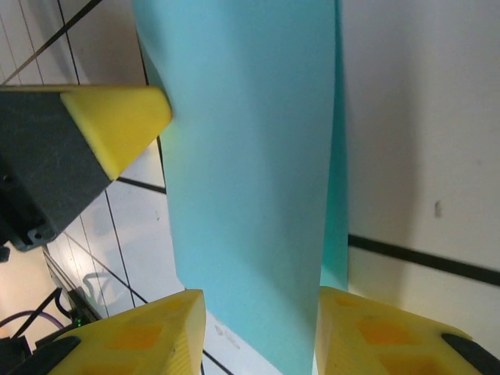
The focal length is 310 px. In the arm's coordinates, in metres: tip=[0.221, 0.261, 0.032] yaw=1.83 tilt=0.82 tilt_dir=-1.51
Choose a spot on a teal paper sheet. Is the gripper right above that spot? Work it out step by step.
Teal paper sheet: pixel (244, 68)
Going straight down, the gripper lands at: (298, 277)
Error right in the image: about -0.023 m
Error up in the image: about 0.068 m
Image right, in the arm's axes = (cos(yaw), sin(yaw)) = (cos(1.83), sin(1.83)) = (-0.256, 0.967)
Image up, in the arm's axes = (-sin(yaw), cos(yaw)) = (-0.967, -0.256)
Move = error right * image right + error up * image up = -0.023 * (-0.256, 0.967) + 0.068 * (-0.967, -0.256) = (-0.060, -0.040) m
New position = tip + move = (0.221, 0.261) + (-0.060, -0.040) = (0.161, 0.221) m
Distance to move = sqrt((-0.060)^2 + (-0.040)^2) = 0.072 m
Lined up (within 0.02 m)? 0.072 >= 0.02, so no
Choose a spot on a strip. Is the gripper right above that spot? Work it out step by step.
Strip: pixel (471, 271)
Going straight down, the gripper lands at: (298, 277)
Error right in the image: about 0.046 m
Error up in the image: about 0.022 m
Image right, in the arm's axes = (cos(yaw), sin(yaw)) = (cos(1.83), sin(1.83)) = (-0.256, 0.967)
Image up, in the arm's axes = (-sin(yaw), cos(yaw)) = (-0.967, -0.256)
Move = error right * image right + error up * image up = 0.046 * (-0.256, 0.967) + 0.022 * (-0.967, -0.256) = (-0.033, 0.039) m
New position = tip + move = (0.221, 0.261) + (-0.033, 0.039) = (0.188, 0.300) m
Distance to move = sqrt((-0.033)^2 + 0.039^2) = 0.051 m
Lined up (within 0.02 m)? 0.051 >= 0.02, so no
